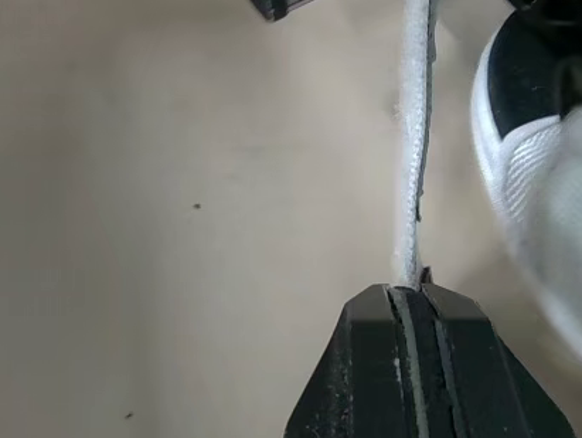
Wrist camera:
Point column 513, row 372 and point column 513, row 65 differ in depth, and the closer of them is point column 513, row 372.
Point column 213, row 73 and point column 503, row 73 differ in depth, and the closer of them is point column 503, row 73.
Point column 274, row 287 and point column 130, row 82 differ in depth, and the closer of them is point column 274, row 287.
